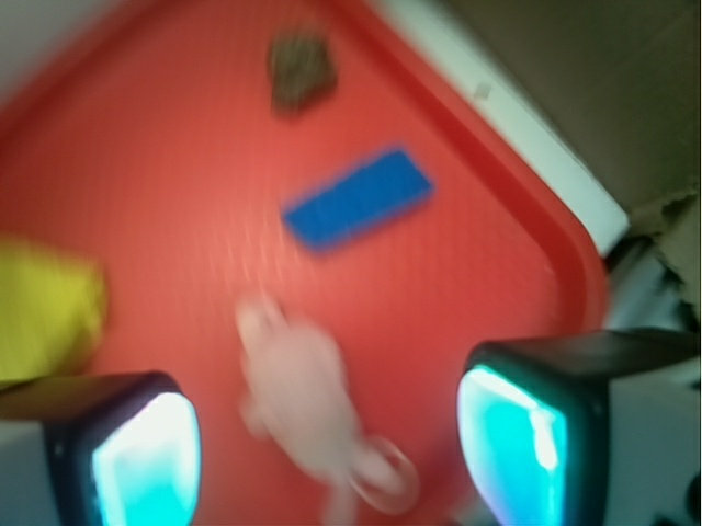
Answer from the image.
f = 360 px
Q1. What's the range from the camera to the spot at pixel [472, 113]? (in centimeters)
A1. approximately 18.5 cm

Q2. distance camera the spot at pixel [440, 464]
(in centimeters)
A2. approximately 17.5 cm

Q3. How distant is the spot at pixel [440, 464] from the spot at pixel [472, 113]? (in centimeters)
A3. approximately 18.0 cm

